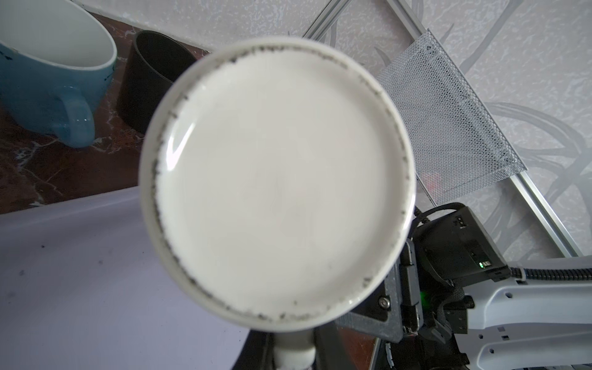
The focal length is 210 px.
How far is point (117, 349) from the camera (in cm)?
18.1
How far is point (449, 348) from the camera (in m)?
0.330
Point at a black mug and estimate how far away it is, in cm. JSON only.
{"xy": [159, 58], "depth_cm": 27.2}
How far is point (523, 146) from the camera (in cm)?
49.4
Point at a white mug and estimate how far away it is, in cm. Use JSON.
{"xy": [278, 171], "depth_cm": 5.3}
